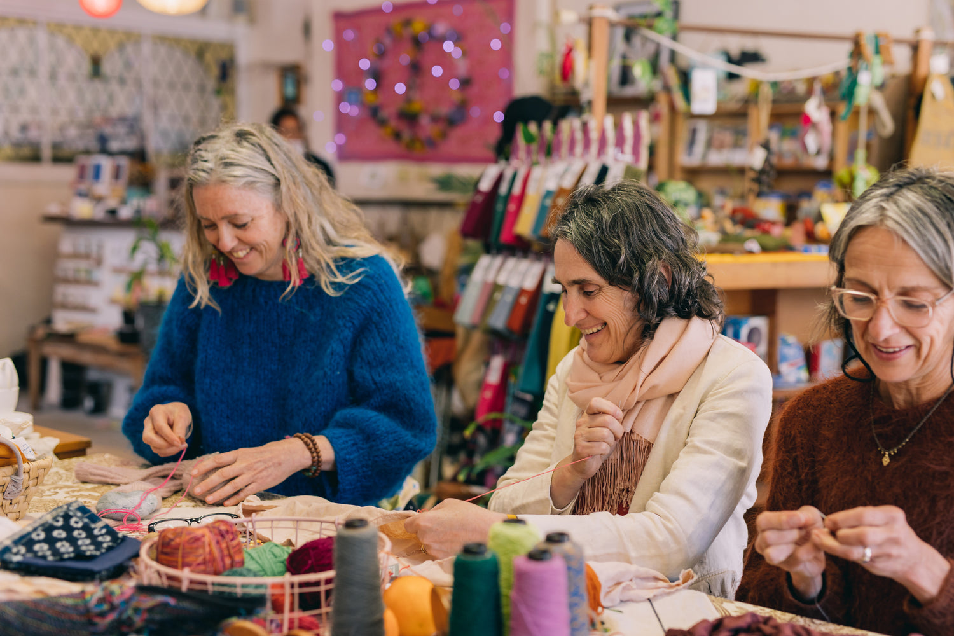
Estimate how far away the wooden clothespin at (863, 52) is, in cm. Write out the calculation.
Edges: (862, 30), (858, 69)
True size ~ 17.9 cm
Apparent size = sqrt((862 - 858)**2 + (69 - 30)**2) = 39 px
Focal length ~ 900 px
Distance from the camera = focal length * true size / apparent size = 900 * 17.9 / 39 = 413.1 cm
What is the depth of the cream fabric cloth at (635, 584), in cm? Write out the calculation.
Edges: (597, 576), (696, 576)
True size ~ 15.5 cm
Apparent size = 696 - 597 = 99 px
Distance from the camera = focal length * true size / apparent size = 900 * 15.5 / 99 = 140.9 cm
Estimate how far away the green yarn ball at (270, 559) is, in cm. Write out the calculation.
Edges: (244, 550), (291, 550)
True size ~ 7.0 cm
Apparent size = 291 - 244 = 47 px
Distance from the camera = focal length * true size / apparent size = 900 * 7.0 / 47 = 134.0 cm
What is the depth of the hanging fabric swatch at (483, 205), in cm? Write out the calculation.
Edges: (491, 164), (473, 238)
True size ~ 37.2 cm
Apparent size = sqrt((491 - 473)**2 + (238 - 164)**2) = 76 px
Distance from the camera = focal length * true size / apparent size = 900 * 37.2 / 76 = 440.5 cm
